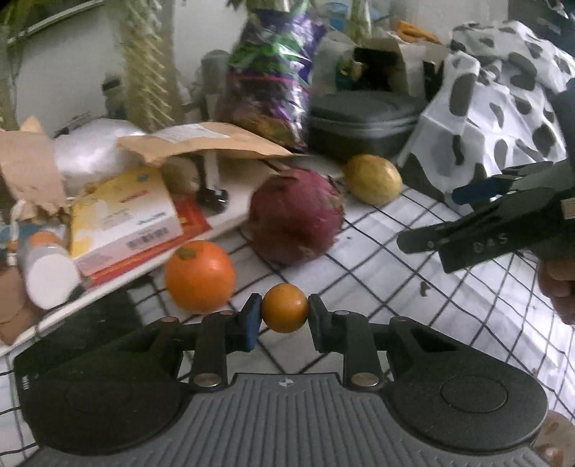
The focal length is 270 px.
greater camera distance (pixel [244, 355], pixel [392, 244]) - Pixel [392, 244]
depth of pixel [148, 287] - 201mm
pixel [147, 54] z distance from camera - 231mm
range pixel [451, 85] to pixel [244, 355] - 423mm
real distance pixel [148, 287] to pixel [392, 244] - 221mm
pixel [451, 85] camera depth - 286mm
